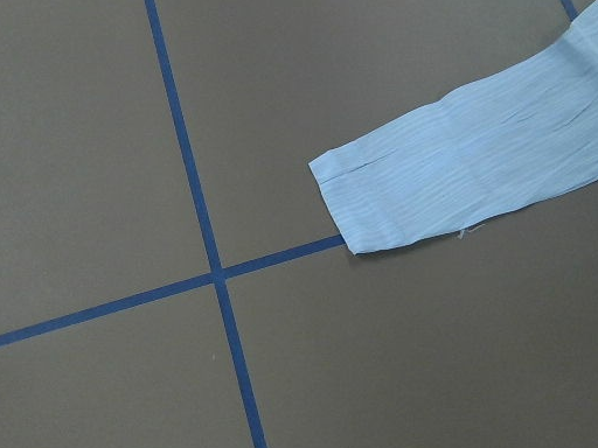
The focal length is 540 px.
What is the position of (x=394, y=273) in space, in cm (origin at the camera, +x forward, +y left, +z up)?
(47.6, -8.4, -4.4)

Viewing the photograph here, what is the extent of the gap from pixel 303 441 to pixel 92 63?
1.379 feet

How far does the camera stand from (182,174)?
0.519m

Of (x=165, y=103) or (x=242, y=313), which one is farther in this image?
(x=165, y=103)

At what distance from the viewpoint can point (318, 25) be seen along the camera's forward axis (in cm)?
55.4

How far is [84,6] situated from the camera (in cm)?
58.2

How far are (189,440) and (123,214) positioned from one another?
212 millimetres

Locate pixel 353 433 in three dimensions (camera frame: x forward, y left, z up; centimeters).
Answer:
(44.1, -4.5, -17.2)

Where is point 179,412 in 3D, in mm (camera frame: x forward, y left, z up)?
(457, 101, -159)

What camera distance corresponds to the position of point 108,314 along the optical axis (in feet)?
1.595

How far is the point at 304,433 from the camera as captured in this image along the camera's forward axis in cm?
44.4

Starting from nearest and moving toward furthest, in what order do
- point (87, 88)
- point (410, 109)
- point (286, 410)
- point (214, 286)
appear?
point (286, 410), point (214, 286), point (410, 109), point (87, 88)

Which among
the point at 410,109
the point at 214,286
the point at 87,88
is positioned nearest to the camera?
the point at 214,286

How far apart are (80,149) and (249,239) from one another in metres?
0.193

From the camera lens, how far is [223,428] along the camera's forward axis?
1.477 ft

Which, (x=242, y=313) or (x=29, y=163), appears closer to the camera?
(x=242, y=313)

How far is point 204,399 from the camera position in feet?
1.503

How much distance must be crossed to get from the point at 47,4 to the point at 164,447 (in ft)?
1.535

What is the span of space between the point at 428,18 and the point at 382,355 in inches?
13.24

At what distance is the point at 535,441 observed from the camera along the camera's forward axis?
0.428 meters

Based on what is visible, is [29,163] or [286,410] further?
[29,163]

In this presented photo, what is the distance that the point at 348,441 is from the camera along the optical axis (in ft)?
1.443

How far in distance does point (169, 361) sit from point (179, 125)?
0.735 ft
